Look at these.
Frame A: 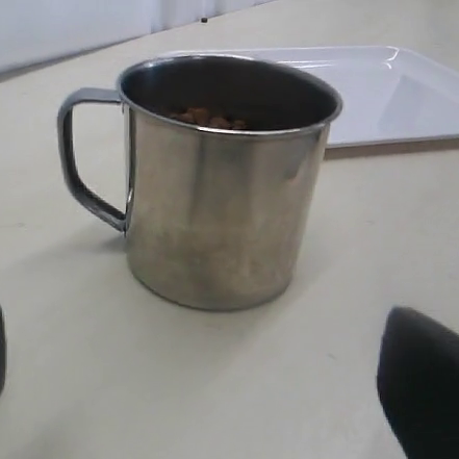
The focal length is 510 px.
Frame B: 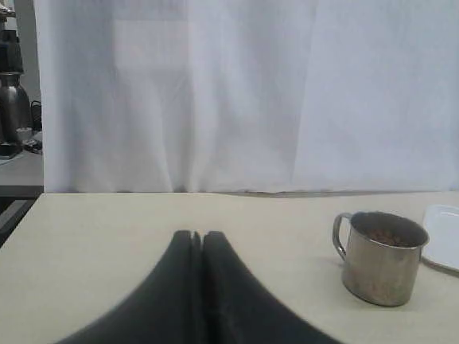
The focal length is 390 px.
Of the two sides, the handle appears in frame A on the left.
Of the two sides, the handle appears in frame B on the right.
